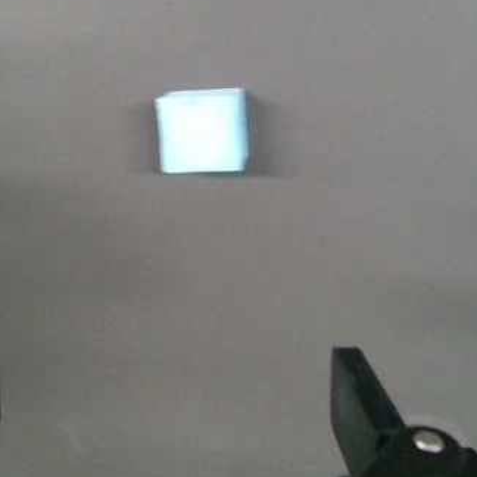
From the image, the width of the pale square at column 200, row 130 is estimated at 7.4 centimetres.
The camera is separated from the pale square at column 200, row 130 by 46.5 centimetres.
